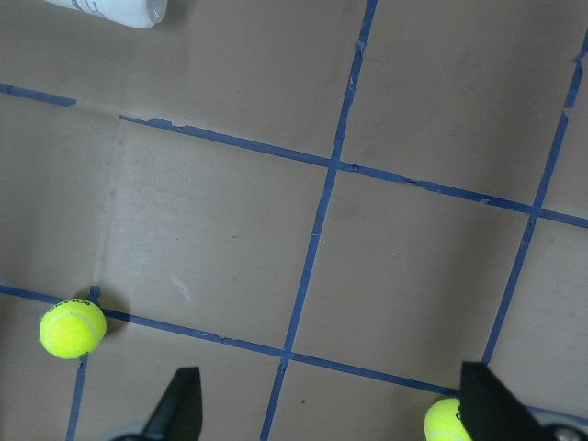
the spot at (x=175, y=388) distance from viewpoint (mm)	129
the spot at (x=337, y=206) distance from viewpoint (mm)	493
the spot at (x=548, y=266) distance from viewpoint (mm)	498
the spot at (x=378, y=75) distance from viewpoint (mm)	469
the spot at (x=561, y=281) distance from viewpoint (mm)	500
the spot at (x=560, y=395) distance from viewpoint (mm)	524
